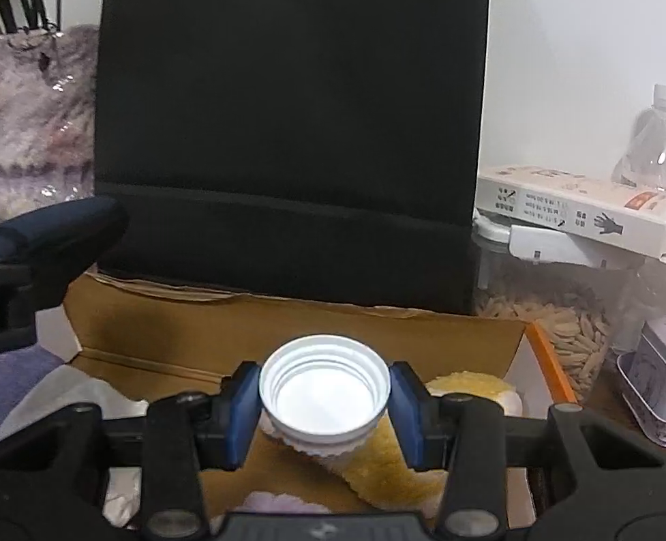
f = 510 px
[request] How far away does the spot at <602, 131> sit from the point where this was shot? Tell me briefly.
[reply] Looks like 0.343 m.
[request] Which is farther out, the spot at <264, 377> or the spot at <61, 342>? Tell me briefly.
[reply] I think the spot at <61, 342>.
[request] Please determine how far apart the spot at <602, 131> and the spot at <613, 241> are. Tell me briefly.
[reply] Approximately 0.147 m.
